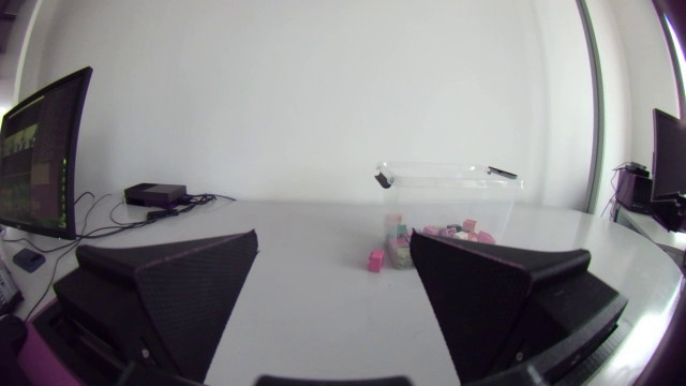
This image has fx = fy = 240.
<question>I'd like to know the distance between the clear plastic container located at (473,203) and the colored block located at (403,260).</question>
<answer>~162 millimeters</answer>
